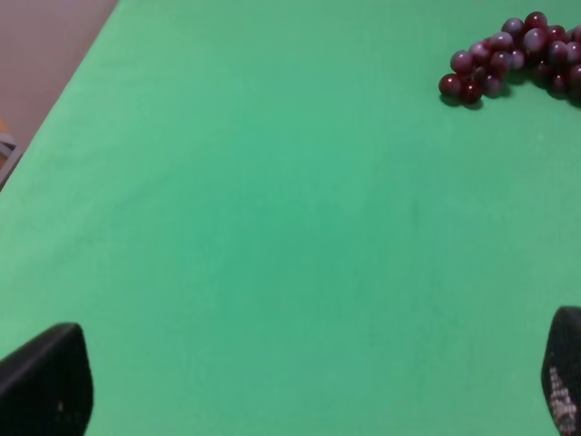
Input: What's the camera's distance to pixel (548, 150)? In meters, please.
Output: 0.440
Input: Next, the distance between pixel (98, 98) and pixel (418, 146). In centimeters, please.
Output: 25.8
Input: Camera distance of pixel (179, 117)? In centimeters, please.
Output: 43.8
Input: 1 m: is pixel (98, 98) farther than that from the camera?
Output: No.
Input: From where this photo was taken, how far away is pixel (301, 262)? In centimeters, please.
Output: 37.7
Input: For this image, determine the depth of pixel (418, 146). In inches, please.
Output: 17.1
